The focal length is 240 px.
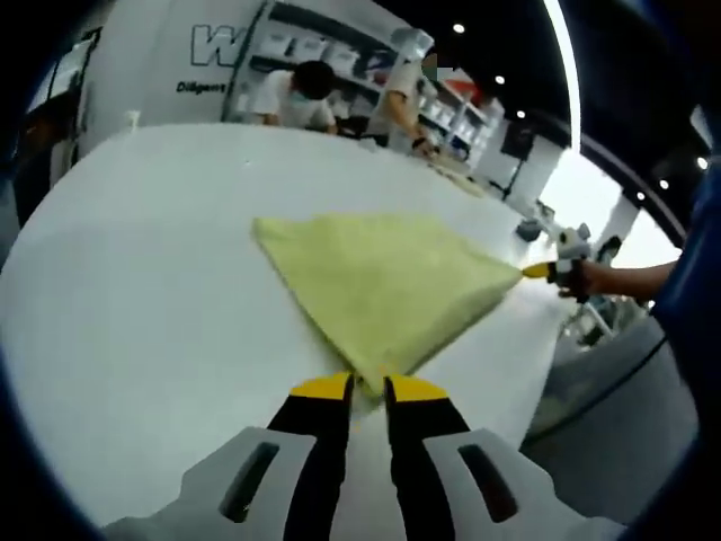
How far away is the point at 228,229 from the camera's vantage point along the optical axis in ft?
0.746

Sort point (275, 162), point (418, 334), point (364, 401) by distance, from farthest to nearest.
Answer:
point (275, 162) → point (418, 334) → point (364, 401)

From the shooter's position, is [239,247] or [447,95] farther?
[447,95]

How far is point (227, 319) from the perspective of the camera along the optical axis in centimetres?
15.1

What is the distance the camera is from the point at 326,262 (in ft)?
0.719

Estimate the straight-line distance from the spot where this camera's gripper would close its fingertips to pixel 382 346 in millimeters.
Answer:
49

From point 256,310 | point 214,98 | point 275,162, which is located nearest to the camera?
point 256,310

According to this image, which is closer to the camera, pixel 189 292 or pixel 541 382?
pixel 189 292

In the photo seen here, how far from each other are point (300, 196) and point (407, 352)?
27.9cm

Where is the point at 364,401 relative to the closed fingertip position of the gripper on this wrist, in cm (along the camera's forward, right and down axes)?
(1.9, 0.1, 3.6)

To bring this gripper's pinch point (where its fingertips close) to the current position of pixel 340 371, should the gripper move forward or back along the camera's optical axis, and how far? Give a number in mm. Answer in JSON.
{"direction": "forward", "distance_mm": 31}

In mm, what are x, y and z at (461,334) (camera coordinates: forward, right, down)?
(230, 99, 66)

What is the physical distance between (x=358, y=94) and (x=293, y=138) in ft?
7.851

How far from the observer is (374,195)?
1.551 feet

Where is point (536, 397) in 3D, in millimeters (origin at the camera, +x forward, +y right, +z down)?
(187, 189, 140)

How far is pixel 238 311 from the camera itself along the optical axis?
160 millimetres

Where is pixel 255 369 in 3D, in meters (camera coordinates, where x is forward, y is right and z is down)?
(0.133, -0.071, 0.063)

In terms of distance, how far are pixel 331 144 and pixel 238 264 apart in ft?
2.561

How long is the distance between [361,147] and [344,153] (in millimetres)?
317

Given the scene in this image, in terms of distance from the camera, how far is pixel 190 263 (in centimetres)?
17.3

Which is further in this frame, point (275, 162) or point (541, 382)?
point (275, 162)

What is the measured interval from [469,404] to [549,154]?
6066mm

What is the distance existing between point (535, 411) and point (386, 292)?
0.685ft

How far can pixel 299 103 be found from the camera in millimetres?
1013

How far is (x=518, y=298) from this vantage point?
1.157ft

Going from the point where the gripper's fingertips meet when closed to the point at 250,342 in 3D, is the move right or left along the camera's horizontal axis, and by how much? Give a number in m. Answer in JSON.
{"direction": "left", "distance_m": 0.077}

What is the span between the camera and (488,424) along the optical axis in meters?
0.150
